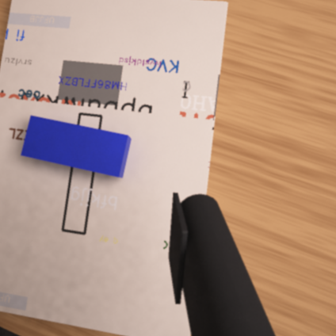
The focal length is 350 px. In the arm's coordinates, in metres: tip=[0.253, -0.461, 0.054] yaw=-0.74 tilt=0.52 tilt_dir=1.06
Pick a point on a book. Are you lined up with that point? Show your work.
Book: at (80, 216)
Where the gripper would land: (107, 205)
Gap right in the picture ≈ -0.017 m
Gap up in the picture ≈ -0.007 m
Picture right, in the arm's axes = (cos(yaw), sin(yaw)) = (cos(-0.74), sin(-0.74)) = (0.738, -0.674)
Picture up, in the arm's axes = (-sin(yaw), cos(yaw)) = (0.674, 0.738)
Move = gap right × picture right + gap up × picture up = -0.017 × (0.738, -0.674) + (-0.007) × (0.674, 0.738) = (-0.017, 0.006) m
Goal = tip + move = (0.253, -0.461) + (-0.017, 0.006) = (0.236, -0.455) m
Length of the move = √((-0.017)² + 0.006²) = 0.018 m
Lined up (within 0.02 m)? 0.018 < 0.02, so yes
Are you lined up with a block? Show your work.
Block: at (76, 146)
Where the gripper would land: (107, 205)
Gap right in the picture ≈ -0.015 m
Gap up in the picture ≈ 0.033 m
Picture right, in the arm's axes = (cos(yaw), sin(yaw)) = (cos(-0.74), sin(-0.74)) = (0.738, -0.674)
Picture up, in the arm's axes = (-sin(yaw), cos(yaw)) = (0.674, 0.738)
Move = gap right × picture right + gap up × picture up = -0.015 × (0.738, -0.674) + 0.033 × (0.674, 0.738) = (0.011, 0.034) m
Goal = tip + move = (0.253, -0.461) + (0.011, 0.034) = (0.264, -0.427) m
Length of the move = √(0.011² + 0.034²) = 0.036 m
Lined up (within 0.02 m)? 0.036 ≥ 0.02, so no
